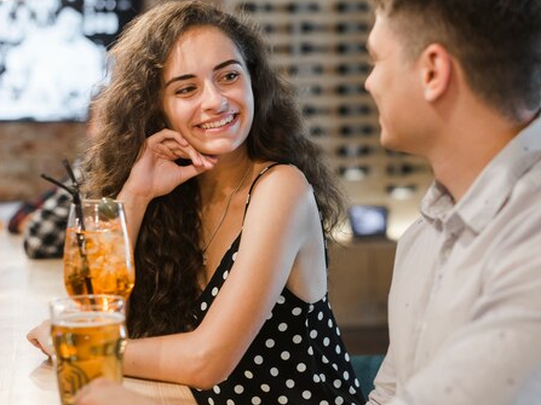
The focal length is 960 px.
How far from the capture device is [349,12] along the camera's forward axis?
640cm

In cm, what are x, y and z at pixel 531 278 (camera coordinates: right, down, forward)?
(28, 8, 100)

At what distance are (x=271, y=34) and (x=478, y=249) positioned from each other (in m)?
5.34

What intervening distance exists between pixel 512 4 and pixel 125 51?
1151mm

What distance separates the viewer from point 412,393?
98 cm

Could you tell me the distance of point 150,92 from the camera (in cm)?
206

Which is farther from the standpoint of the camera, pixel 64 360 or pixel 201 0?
pixel 201 0

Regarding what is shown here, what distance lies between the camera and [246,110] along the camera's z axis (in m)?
2.01

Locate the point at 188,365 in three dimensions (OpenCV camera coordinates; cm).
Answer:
(-14, 27, 160)

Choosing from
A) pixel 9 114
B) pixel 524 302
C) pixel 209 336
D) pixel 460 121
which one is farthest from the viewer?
pixel 9 114

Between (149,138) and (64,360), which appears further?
(149,138)

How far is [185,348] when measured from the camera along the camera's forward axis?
1618 mm

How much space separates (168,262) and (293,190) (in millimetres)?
342

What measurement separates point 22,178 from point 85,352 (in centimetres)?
553

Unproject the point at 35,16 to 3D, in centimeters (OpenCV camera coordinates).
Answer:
(-153, -122, 635)

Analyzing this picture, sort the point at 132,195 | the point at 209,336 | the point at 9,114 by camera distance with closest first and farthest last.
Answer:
the point at 209,336 < the point at 132,195 < the point at 9,114

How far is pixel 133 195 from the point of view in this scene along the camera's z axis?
2059 mm

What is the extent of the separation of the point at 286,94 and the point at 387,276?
3881 millimetres

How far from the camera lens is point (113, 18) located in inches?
254

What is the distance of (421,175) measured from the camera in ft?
21.6

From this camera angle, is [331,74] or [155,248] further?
[331,74]

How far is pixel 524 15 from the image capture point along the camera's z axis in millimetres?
1144

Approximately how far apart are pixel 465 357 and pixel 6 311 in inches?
53.9
